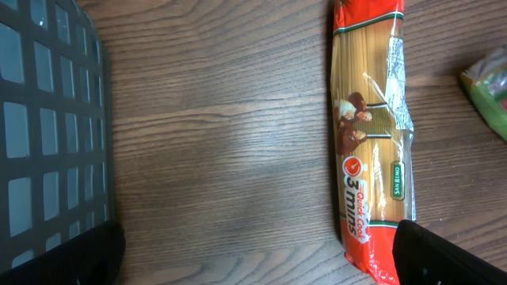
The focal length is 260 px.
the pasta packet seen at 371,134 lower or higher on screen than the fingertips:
higher
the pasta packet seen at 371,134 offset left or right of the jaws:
right 103 mm
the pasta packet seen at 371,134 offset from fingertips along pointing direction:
133 mm
